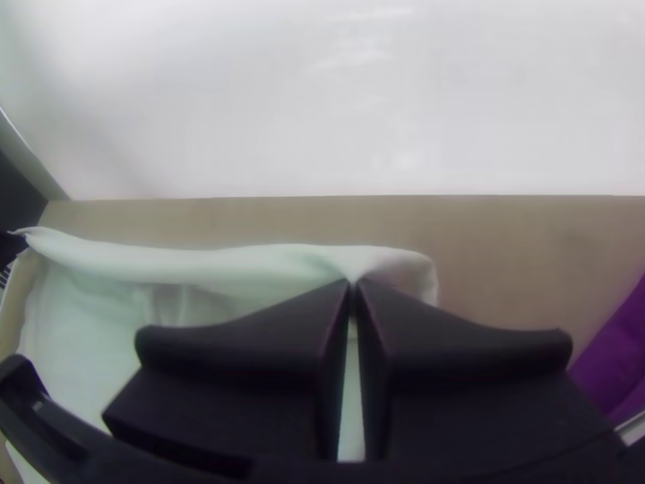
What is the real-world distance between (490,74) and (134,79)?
1.412ft

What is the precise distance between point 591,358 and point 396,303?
13.1 cm

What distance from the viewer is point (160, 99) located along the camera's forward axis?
0.34 meters

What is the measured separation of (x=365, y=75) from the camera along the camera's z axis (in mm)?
257

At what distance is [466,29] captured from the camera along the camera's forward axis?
0.627ft

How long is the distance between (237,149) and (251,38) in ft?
0.44

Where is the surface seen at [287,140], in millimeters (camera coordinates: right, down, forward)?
(-39, -108, 316)

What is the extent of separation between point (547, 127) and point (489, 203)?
13.4 centimetres

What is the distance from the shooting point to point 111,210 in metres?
0.35

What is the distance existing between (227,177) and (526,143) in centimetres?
33.4

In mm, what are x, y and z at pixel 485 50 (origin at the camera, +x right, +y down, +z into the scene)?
(140, -164, 201)

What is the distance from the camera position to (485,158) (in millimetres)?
242

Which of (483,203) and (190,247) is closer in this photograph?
(483,203)

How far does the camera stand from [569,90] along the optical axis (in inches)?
7.68

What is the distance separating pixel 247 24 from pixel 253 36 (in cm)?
1.5

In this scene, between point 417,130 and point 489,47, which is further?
point 417,130

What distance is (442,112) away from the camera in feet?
0.84

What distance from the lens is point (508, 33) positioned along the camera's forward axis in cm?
17.9

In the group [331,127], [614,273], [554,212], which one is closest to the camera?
[614,273]

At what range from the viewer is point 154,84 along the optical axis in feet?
1.04

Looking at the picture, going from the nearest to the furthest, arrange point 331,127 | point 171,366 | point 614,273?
point 171,366 → point 614,273 → point 331,127

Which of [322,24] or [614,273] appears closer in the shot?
[614,273]

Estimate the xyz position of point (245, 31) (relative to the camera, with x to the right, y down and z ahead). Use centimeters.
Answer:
(-8.4, -20.5, 24.8)
